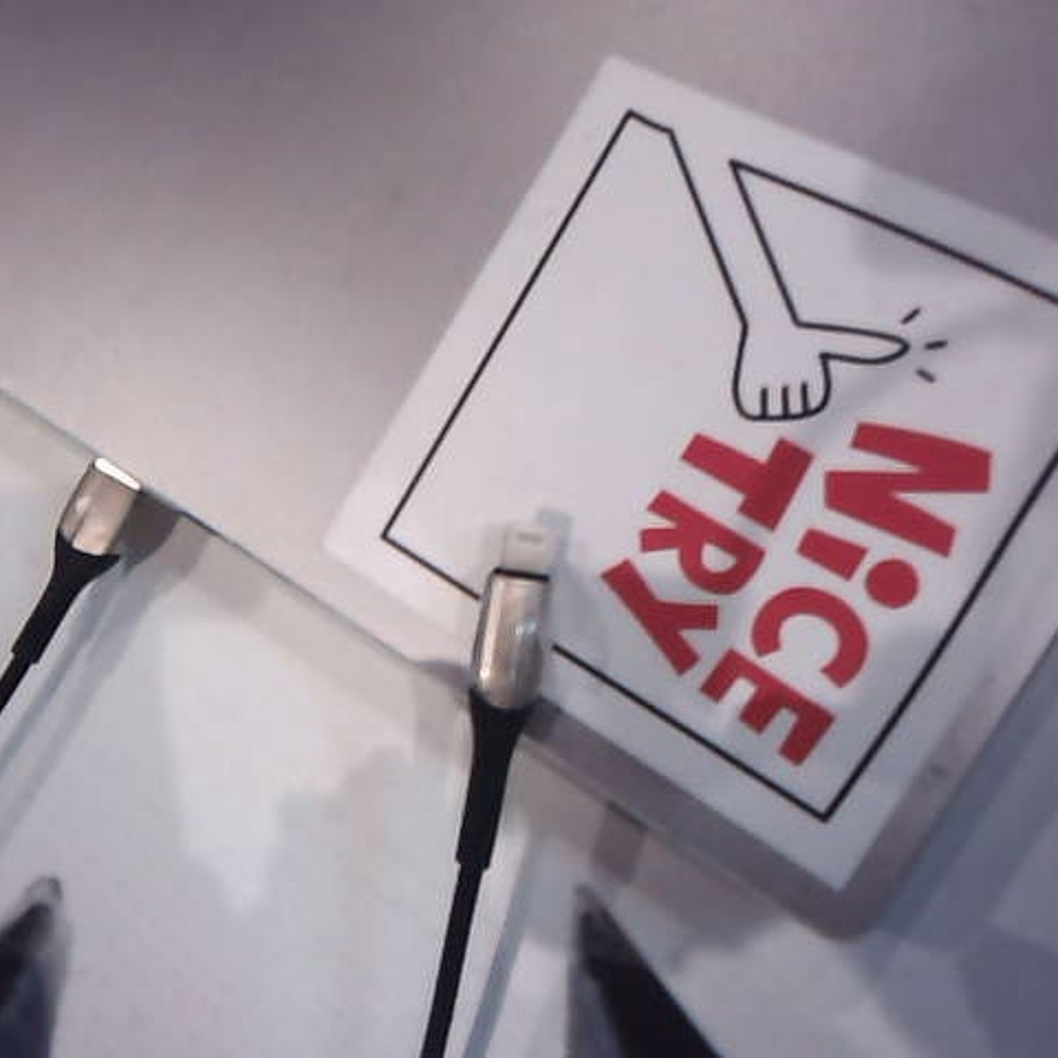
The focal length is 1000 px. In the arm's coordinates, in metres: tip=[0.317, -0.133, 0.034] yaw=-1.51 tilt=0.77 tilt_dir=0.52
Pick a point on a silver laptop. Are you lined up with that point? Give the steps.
Silver laptop: pixel (199, 225)
Spot straight below the gripper: (487, 853)
Error right in the image ≈ -0.054 m
Error up in the image ≈ 0.104 m
Image right, in the arm's axes = (cos(yaw), sin(yaw)) = (cos(-1.51), sin(-1.51)) = (0.061, -0.998)
Image up, in the arm's axes = (-sin(yaw), cos(yaw)) = (0.998, 0.061)
Move = error right · image right + error up · image up = -0.054 · (0.061, -0.998) + 0.104 · (0.998, 0.061) = (0.100, 0.060) m
Goal = tip + move = (0.317, -0.133) + (0.100, 0.060) = (0.417, -0.073) m
Length of the move = √(0.100² + 0.060²) = 0.117 m
Lined up (within 0.02 m)? 0.117 ≥ 0.02, so no
